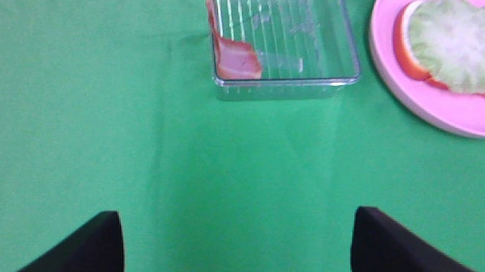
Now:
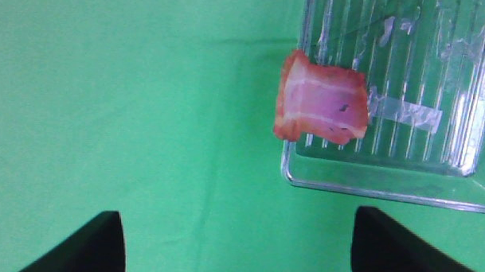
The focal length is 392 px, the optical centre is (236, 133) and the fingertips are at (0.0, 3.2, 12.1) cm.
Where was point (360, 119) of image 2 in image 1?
[256, 66]
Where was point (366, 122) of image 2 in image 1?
[260, 68]
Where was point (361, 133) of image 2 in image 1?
[259, 74]
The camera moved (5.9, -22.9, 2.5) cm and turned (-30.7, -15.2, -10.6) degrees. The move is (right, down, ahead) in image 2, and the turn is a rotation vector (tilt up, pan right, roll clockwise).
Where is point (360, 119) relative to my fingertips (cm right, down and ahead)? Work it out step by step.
Match in image 1: (256, 66)
Lens distortion: small
Without the rotation = (256, 66) rotated by (30.7, 15.2, 10.6) degrees = (431, -196)
Shift in y = -196 - 119 = -315 px
Pixels from centre = -196 - 133 = -329 px
Depth = (focal length * move down - pixels from centre * move ahead) / shift = (392 * (-22.9) - (-329) * 2.5) / (-315) = (-8976.8 - (-822.5)) / (-315) = -8154.3 / (-315) = 25.9 cm
Right of the camera = (x - centre x) * depth / focal length = (360 - 236) * 25.9 / 392 = 8.2 cm
Down from the camera = (y - centre y) * depth / focal length = (119 - 133) * 25.9 / 392 = -0.9 cm
From the fingertips = (right, down, depth) - fingertips = (8.2, -0.9, 25.9) - (0.0, 3.2, 12.1) = (8.2, -4.1, 13.8) cm
Between the fingers? no
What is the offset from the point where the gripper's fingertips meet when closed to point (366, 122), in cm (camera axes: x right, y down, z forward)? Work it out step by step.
Match in image 1: (260, 68)
Lens distortion: small
Without the rotation = (260, 68) rotated by (30.7, 15.2, 10.6) degrees = (436, -192)
Shift in y = -192 - 122 = -314 px
Pixels from centre = -192 - 133 = -325 px
Depth = (focal length * move down - pixels from centre * move ahead) / shift = (392 * (-22.9) - (-325) * 2.5) / (-314) = (-8976.8 - (-812.5)) / (-314) = -8164.3 / (-314) = 26.0 cm
Right of the camera = (x - centre x) * depth / focal length = (366 - 236) * 26.0 / 392 = 8.6 cm
Down from the camera = (y - centre y) * depth / focal length = (122 - 133) * 26.0 / 392 = -0.7 cm
From the fingertips = (right, down, depth) - fingertips = (8.6, -0.7, 26.0) - (0.0, 3.2, 12.1) = (8.6, -3.9, 13.9) cm
Between the fingers? no
